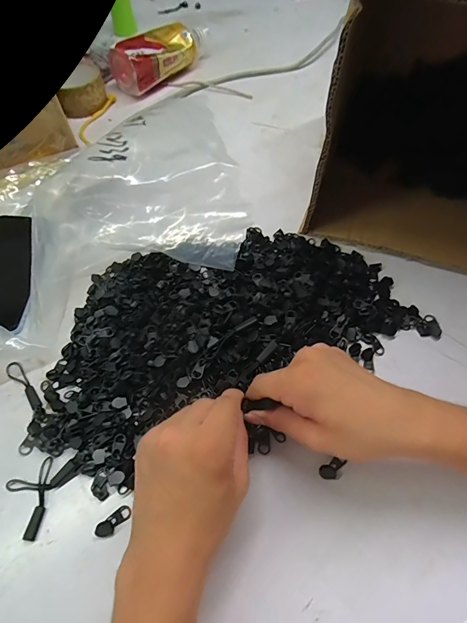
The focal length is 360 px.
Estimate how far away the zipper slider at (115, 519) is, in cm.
28.5
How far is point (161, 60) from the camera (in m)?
0.576
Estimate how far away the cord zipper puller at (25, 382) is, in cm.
34.9
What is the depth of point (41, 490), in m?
0.294
